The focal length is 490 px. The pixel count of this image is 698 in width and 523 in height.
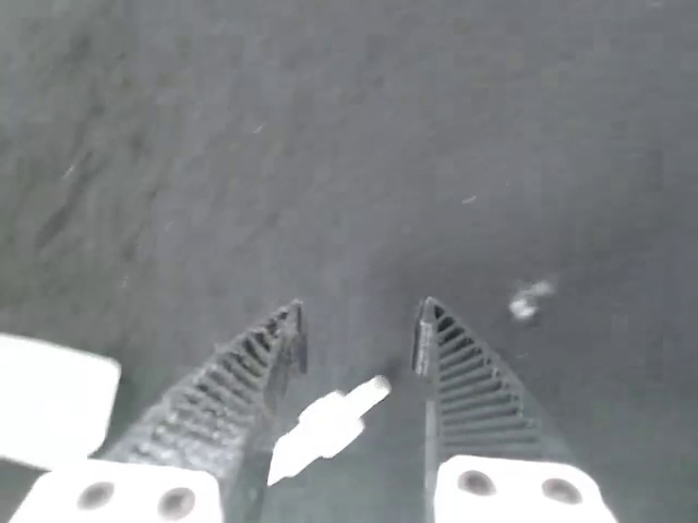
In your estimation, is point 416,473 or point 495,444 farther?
point 416,473

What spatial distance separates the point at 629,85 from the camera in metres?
0.147

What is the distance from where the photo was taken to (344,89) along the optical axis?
0.515 feet

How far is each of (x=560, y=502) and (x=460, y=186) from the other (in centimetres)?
9.8

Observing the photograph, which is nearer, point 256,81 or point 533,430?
point 533,430

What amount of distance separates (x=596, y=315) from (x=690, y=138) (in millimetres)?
59

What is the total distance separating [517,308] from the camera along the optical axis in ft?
0.484

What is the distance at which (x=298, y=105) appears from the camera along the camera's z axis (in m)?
0.158

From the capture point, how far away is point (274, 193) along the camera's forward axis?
0.158 meters

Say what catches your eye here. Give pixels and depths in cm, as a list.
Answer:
- small white connector (328, 423): 15.4 cm

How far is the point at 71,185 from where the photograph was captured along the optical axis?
0.544 ft

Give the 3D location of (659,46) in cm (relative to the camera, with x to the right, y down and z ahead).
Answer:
(9.4, -6.2, 14.7)

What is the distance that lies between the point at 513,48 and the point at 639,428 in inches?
4.65

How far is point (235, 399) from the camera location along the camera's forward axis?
94 millimetres

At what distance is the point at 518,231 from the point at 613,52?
60 millimetres

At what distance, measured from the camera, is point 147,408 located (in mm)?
161

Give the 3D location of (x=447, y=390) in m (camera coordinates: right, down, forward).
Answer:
(0.021, 0.027, 0.098)

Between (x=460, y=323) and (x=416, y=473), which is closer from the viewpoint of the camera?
(x=460, y=323)
